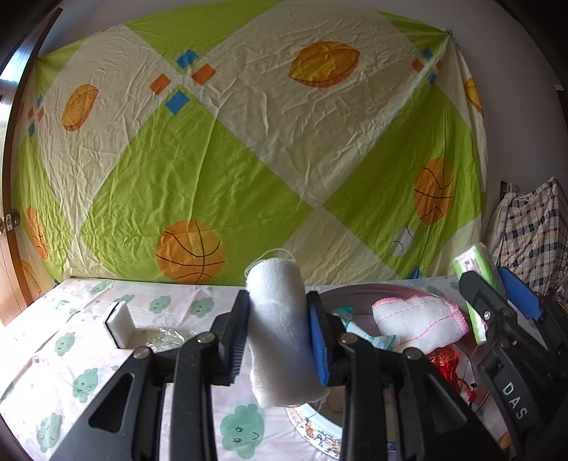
Who's farther from the camera here, pixel (x=301, y=420) or pixel (x=145, y=256)?
Answer: Pixel (x=145, y=256).
Who's farther from the camera here, pixel (x=116, y=114) or pixel (x=410, y=324)?
Answer: Pixel (x=116, y=114).
Camera-to-pixel (x=227, y=298) range?
Answer: 41.3 cm.
Please tell me the depth of pixel (x=219, y=265) as seen from the camera.
Answer: 42.5 cm.
Could you estimate how far pixel (x=426, y=108) is from the camera?
Answer: 33.7 cm.
Pixel (x=410, y=324) to pixel (x=145, y=256), how far?
Answer: 47.8 cm.
